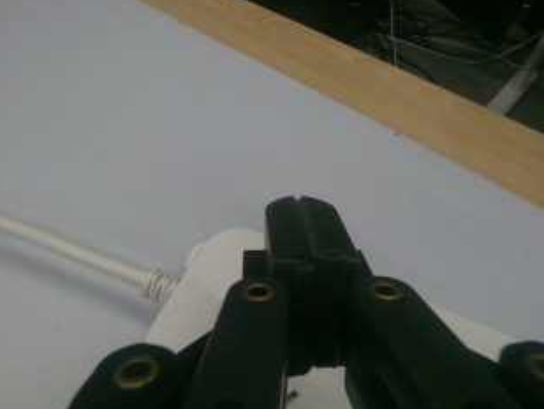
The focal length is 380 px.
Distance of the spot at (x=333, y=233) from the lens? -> ~84 mm
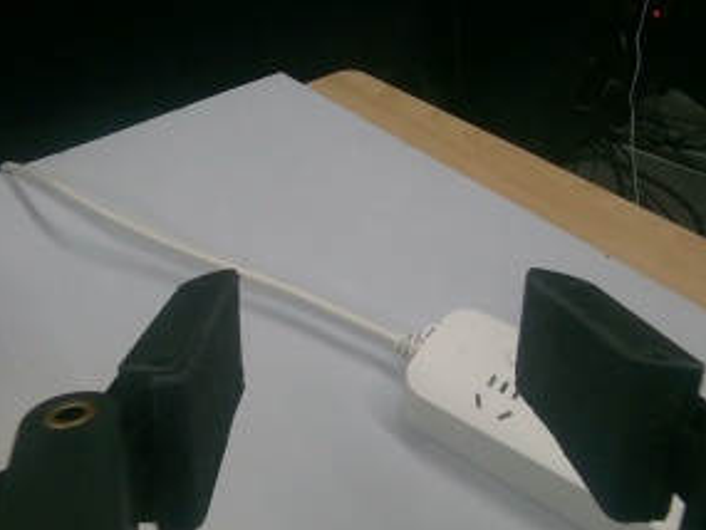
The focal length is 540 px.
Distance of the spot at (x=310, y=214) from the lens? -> ~411 mm
